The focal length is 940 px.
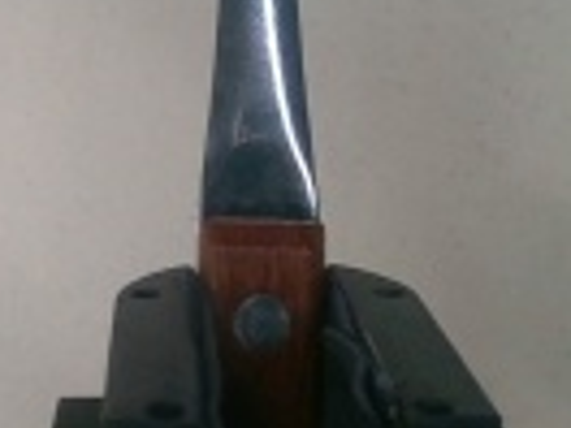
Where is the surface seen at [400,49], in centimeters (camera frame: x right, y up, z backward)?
(1.8, 2.6, -15.9)

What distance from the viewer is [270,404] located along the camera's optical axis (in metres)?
0.095

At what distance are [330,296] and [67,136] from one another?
0.085 m

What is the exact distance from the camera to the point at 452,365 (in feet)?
0.276

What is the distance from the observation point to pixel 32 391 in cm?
17.0

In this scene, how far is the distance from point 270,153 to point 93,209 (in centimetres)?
7.8

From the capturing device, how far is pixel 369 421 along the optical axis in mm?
80

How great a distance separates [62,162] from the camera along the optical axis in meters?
0.170

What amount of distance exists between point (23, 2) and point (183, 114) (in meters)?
0.038

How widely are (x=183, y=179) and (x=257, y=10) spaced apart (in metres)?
0.073

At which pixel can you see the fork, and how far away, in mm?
(261, 54), 96 mm

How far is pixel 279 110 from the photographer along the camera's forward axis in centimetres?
9.7

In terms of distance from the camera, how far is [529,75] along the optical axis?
6.09 inches

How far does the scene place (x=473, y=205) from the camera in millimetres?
156

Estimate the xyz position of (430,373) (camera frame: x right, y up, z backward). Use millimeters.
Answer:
(12, -14, -83)
